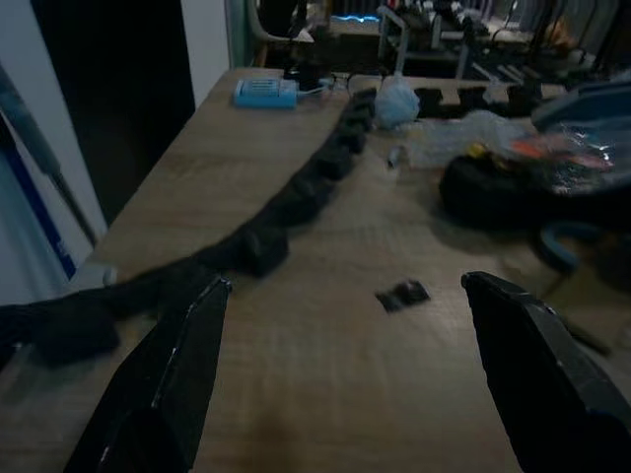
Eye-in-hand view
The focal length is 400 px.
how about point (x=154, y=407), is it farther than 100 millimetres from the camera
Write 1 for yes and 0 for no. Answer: 0
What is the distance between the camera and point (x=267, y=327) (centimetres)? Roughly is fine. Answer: 22 centimetres
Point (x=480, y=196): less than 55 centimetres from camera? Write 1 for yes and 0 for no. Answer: 1
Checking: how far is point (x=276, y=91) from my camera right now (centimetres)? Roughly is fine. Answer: 52 centimetres
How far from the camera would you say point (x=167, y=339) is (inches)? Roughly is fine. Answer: 3 inches
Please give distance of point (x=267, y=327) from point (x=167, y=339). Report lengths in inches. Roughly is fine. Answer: 6 inches
